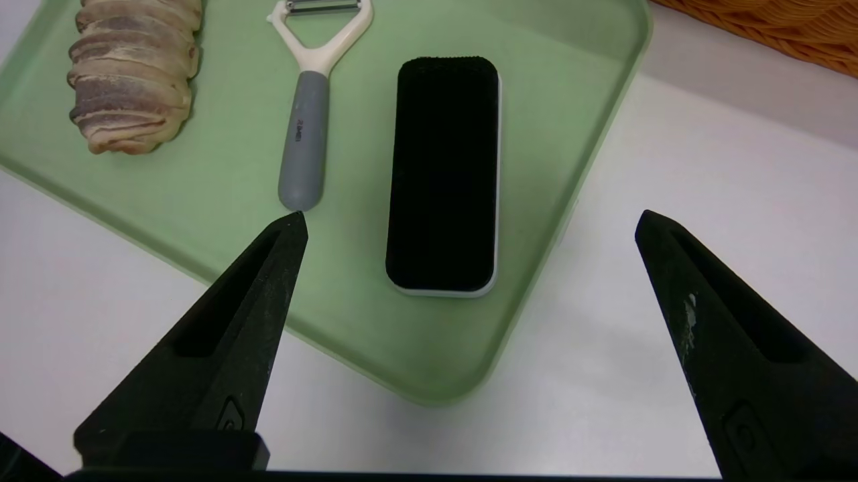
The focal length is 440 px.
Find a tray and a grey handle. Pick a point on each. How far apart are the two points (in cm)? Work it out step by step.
Tray: pixel (183, 198), depth ≈ 27.5 cm
Grey handle: pixel (302, 169), depth ≈ 24.6 cm
Gap in the image plane ≈ 8.6 cm
Depth gap = 27.5 - 24.6 = 2.9 cm
Distance = √(gap in the image plane² + depth gap²) = √(8.6² + 2.9²) = 9.1 cm
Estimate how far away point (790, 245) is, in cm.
23.2
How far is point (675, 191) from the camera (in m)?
0.243
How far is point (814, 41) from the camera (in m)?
0.228
